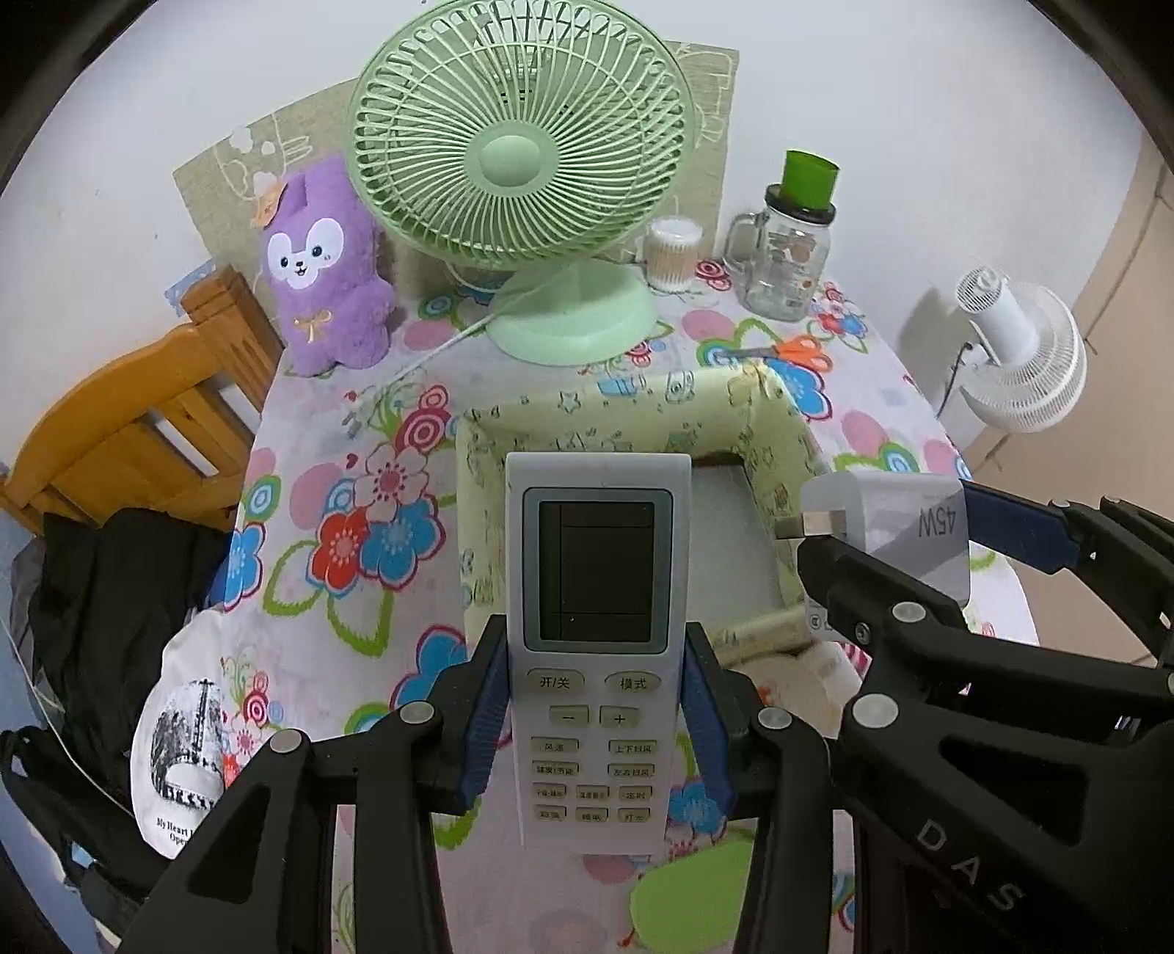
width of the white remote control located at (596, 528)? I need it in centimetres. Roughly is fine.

About 4 cm.

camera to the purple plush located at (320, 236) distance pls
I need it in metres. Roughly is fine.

It's roughly 0.30 m from the lens.

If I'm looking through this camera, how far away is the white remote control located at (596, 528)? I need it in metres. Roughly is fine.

The depth is 0.10 m.

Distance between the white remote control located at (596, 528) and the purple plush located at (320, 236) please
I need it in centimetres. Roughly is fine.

It comes to 41 cm.

